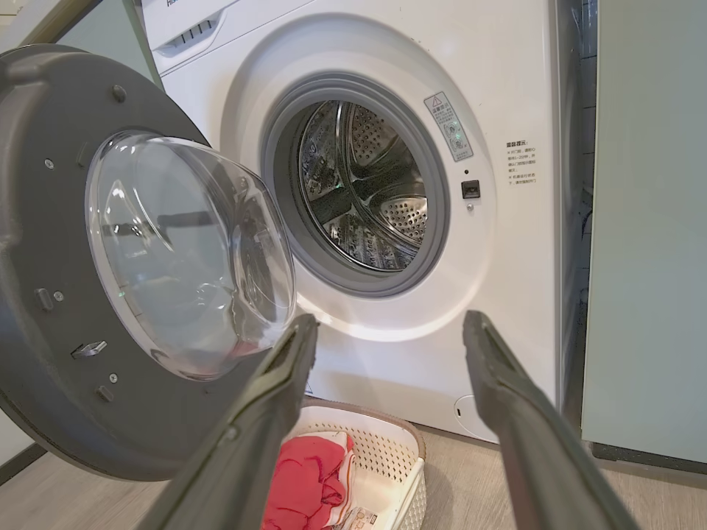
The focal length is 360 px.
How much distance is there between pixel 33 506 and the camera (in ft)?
2.591

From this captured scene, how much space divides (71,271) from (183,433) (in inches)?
7.07

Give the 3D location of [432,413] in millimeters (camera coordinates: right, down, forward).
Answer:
(147, 276, 659)

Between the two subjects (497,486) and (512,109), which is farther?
(497,486)

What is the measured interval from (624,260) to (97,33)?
0.884m

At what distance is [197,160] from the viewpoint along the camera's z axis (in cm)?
41.3

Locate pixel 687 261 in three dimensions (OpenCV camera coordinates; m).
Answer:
(0.349, -0.003, 0.341)

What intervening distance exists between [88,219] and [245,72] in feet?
1.075

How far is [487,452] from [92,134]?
2.363 ft

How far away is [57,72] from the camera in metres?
0.309

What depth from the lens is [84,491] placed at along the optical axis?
2.607ft

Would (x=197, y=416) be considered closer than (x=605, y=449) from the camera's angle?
Yes

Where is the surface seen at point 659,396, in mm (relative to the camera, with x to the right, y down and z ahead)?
(392, 170, 421)

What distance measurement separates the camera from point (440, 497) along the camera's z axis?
0.581 metres

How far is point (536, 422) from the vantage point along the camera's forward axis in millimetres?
65

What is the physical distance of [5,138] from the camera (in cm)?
25.7

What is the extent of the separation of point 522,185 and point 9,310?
17.46 inches

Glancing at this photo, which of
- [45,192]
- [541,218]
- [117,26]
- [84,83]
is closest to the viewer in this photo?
[45,192]

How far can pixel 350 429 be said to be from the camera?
0.629 metres

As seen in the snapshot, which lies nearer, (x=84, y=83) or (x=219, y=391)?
(x=84, y=83)

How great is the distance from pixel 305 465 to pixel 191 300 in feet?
1.108

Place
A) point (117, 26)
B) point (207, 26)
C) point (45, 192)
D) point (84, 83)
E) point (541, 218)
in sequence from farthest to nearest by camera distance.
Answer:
point (117, 26) → point (207, 26) → point (541, 218) → point (84, 83) → point (45, 192)

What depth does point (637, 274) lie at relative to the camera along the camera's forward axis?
371 millimetres
